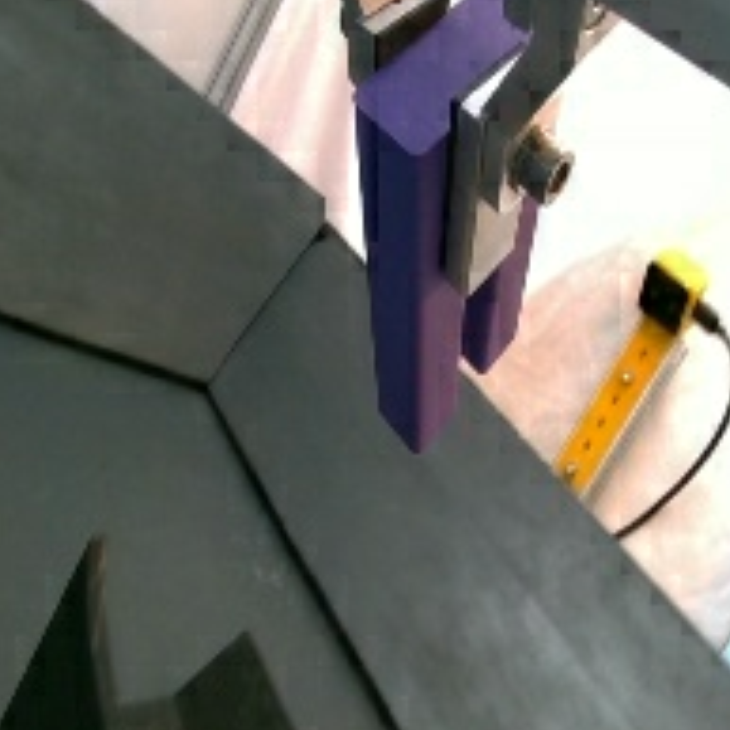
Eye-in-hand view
Query: How far from the camera would you say pixel [289, 493] is?
Result: ~0.481 m
Query: What's the z-distance of pixel [58, 179] from the camera?
Result: ~0.451 m
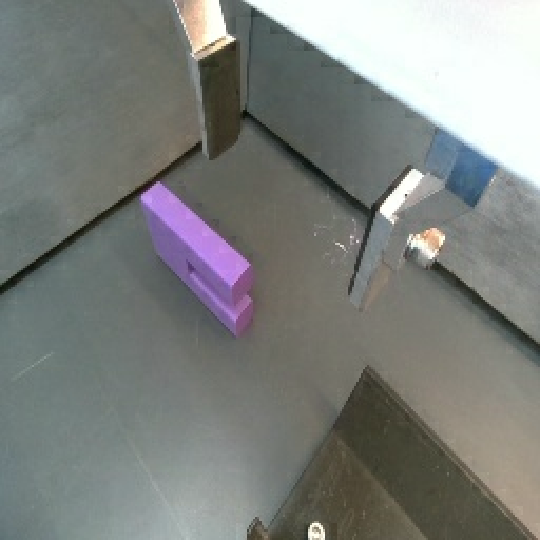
Query: How far from the camera would you say pixel [241, 467] is?
Result: ~0.216 m
Query: What's the z-distance of pixel [473, 95] from the camera?
Result: ~0.061 m
